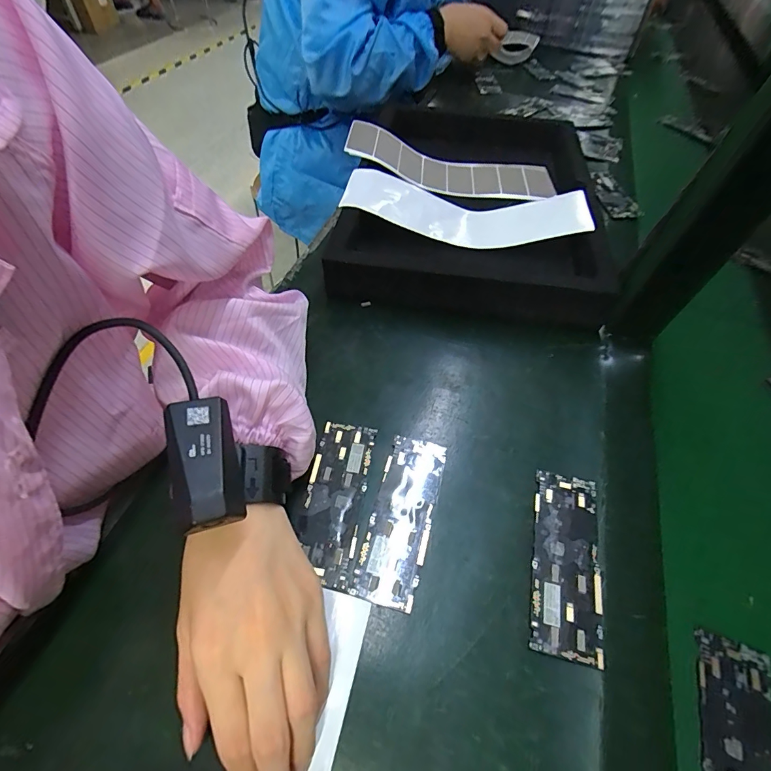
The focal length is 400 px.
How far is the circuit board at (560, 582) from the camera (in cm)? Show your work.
Edge pixels: (565, 477), (565, 660)
Real size ≈ 12.9 cm
Size in the image = 660 - 477 = 183 px
Distance = focal length × real size / size in the image = 400 × 12.9 / 183 = 28.2 cm
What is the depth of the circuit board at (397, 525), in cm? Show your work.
Edge pixels: (422, 440), (378, 606)
Real size ≈ 12.8 cm
Size in the image = √((422 - 378)² + (606 - 440)²) = 172 px
Distance = focal length × real size / size in the image = 400 × 12.8 / 172 = 29.8 cm
